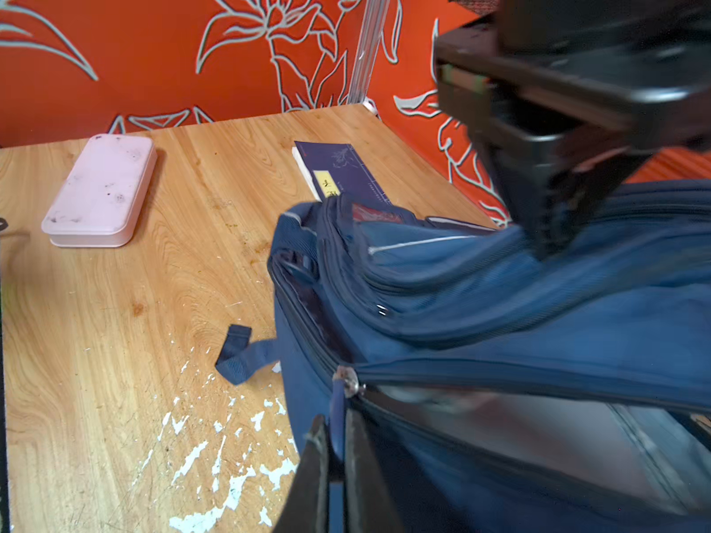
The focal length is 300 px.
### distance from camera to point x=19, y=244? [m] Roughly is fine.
~0.34 metres

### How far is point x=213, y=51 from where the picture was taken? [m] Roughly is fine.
~0.54 metres

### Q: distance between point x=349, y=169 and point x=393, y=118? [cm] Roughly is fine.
~26 centimetres

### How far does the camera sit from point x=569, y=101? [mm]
~83 millimetres

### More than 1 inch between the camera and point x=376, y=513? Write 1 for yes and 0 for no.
1

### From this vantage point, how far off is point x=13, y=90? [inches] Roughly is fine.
~16 inches

